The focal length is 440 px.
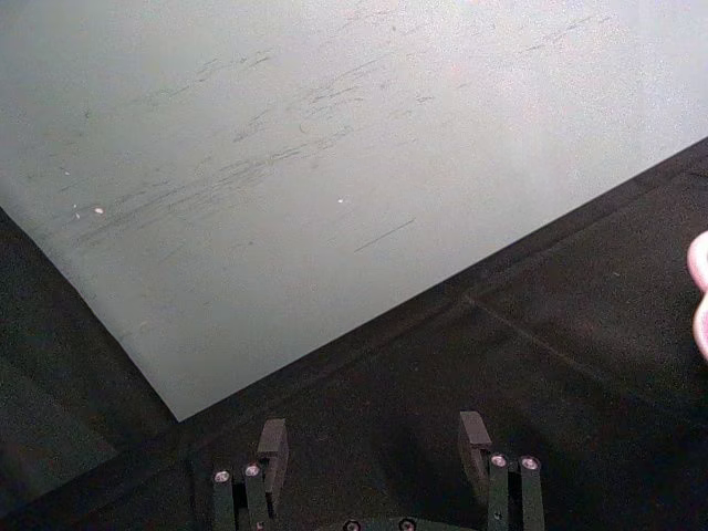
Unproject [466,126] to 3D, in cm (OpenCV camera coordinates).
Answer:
(19.0, -22.8, 74.8)

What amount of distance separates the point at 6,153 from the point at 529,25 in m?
0.803

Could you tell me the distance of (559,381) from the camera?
300mm

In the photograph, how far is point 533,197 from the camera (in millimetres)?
841

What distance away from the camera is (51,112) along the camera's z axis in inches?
21.52

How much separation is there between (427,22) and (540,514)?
707 millimetres

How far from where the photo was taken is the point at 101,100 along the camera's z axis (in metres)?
0.560

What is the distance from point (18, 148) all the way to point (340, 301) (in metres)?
0.501

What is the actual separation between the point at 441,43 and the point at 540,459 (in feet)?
2.088

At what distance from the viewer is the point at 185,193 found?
62.7 cm

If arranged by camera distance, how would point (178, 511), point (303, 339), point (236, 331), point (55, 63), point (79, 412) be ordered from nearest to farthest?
point (178, 511) → point (55, 63) → point (79, 412) → point (236, 331) → point (303, 339)

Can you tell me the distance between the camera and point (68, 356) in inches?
22.22

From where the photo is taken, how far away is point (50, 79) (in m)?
0.536

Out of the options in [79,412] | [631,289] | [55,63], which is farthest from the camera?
[79,412]

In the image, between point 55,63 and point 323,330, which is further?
point 323,330

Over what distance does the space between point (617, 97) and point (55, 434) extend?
42.53 inches

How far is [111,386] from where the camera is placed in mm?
601

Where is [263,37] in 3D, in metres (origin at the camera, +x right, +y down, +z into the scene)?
(-0.128, -0.309, 0.603)

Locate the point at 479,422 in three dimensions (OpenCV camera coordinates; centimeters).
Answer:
(4.8, 6.3, 16.8)

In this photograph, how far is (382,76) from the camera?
0.675m

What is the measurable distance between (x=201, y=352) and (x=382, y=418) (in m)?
0.465

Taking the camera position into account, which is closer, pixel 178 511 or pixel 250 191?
pixel 178 511

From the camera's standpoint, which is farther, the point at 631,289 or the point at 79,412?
the point at 79,412
